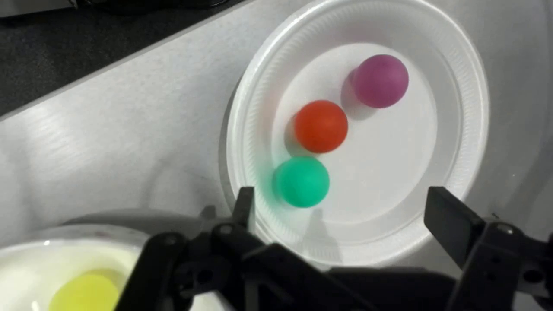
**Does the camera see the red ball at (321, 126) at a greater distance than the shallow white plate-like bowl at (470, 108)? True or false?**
False

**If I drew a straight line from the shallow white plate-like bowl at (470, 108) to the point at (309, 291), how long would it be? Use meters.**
Around 0.248 m.

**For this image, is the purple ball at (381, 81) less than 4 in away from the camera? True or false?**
False

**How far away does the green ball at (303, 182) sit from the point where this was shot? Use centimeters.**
Its depth is about 22.5 cm.

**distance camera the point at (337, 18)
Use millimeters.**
I'd say 220 mm.

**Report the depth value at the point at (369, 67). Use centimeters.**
Its depth is about 22.6 cm.

